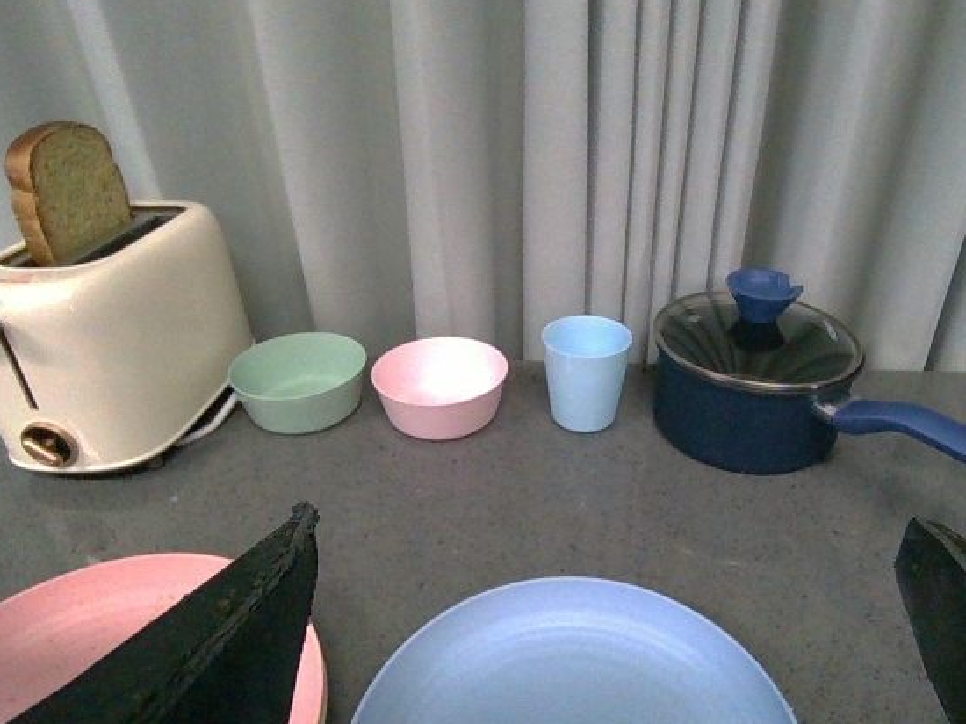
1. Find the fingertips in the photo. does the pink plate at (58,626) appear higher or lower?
lower
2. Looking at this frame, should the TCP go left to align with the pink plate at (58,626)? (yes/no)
yes
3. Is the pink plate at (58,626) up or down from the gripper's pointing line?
down
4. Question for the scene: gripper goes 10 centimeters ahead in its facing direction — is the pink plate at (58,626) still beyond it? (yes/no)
yes
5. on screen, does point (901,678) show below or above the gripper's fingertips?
below
